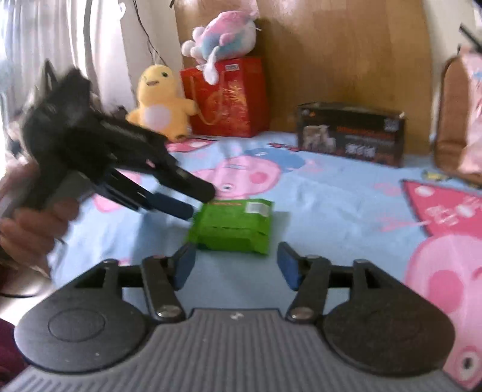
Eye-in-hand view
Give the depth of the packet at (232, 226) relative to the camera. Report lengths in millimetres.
207 millimetres.
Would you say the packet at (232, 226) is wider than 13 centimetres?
No.
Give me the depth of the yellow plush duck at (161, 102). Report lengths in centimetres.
50.8 centimetres.
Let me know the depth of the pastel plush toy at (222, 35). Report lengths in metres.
0.396 metres.
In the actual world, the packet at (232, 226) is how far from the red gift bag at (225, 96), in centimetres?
40.3 centimetres.
